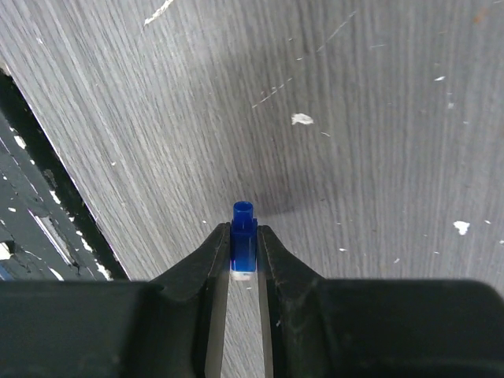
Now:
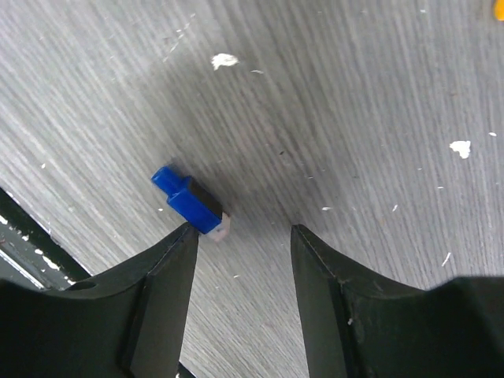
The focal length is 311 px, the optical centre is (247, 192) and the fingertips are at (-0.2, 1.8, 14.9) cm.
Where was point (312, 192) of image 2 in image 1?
[336, 235]
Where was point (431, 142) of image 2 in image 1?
[440, 217]
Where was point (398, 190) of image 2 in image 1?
[404, 248]
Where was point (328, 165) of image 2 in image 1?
[356, 217]
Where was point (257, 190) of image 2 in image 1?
[292, 224]
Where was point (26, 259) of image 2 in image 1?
[62, 235]
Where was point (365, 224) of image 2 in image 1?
[369, 268]
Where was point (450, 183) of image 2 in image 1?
[444, 250]
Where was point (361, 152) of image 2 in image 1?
[385, 213]
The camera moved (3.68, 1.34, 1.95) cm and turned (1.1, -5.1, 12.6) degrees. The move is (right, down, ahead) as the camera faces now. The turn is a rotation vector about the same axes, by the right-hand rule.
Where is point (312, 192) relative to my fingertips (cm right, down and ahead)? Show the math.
Same point in image 1: (336, 235)
Lens distortion: small
Corrected for the turn = (336, 235) rotated by (-1.1, 5.1, -12.6) degrees = (375, 218)
Parallax in x = 375 - 312 = 63 px
Pixels from centre = 375 - 247 = 128 px
Depth = (focal length × move right - pixels from centre × move ahead) / parallax = (311 × 3.68 - 128 × 1.95) / 63 = (1144.48 - 249.6) / 63 = 894.88 / 63 = 14.2 cm
Right of the camera = (x - centre x) × depth / focal length = (312 - 247) × 14.2 / 311 = 3.0 cm
Down from the camera = (y - centre y) × depth / focal length = (192 - 192) × 14.2 / 311 = 0.0 cm
Offset = (right, down, depth) - fingertips = (3.0, 0.0, 14.2) - (-0.2, 1.8, 14.9) = (3.2, -1.8, -0.7) cm
Is that point where the fingertips would close? maybe
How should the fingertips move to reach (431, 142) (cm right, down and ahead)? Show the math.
Same point in image 1: (440, 217)
Lens distortion: small
Corrected for the turn = (440, 217) rotated by (-1.1, 5.1, -12.6) degrees = (482, 176)
Parallax in x = 482 - 431 = 51 px
Pixels from centre = 482 - 247 = 235 px
Depth = (focal length × move right - pixels from centre × move ahead) / parallax = (311 × 3.68 - 235 × 1.95) / 51 = (1144.48 - 458.25) / 51 = 686.23 / 51 = 13.5 cm
Right of the camera = (x - centre x) × depth / focal length = (431 - 247) × 13.5 / 311 = 8.0 cm
Down from the camera = (y - centre y) × depth / focal length = (142 - 192) × 13.5 / 311 = -2.2 cm
Offset = (right, down, depth) - fingertips = (8.0, -2.2, 13.5) - (-0.2, 1.8, 14.9) = (8.2, -4.0, -1.4) cm
Is that point where the fingertips would close? no
